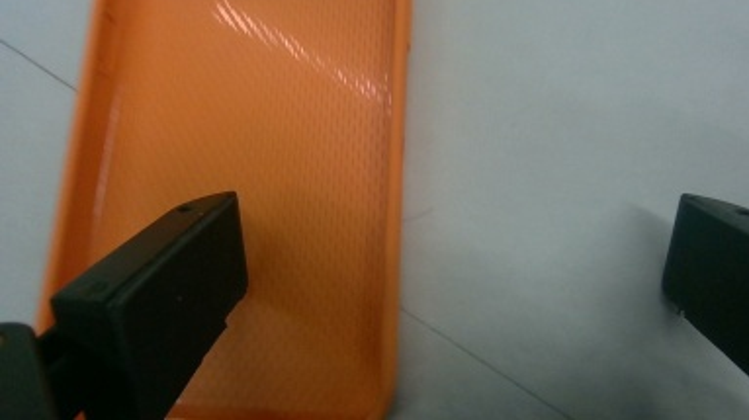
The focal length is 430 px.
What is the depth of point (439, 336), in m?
0.094
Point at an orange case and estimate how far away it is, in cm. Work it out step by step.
Pixel: (243, 86)
Opposite edges: (65, 175), (399, 188)
Span in pixels = √((399 - 65)² + (188 - 175)²) = 334 px
Real span ≈ 8.1 cm
Distance = focal length · real span / span in pixels = 430 · 8.1 / 334 = 10.4 cm
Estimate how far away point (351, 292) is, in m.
0.097
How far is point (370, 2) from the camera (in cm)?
11.1
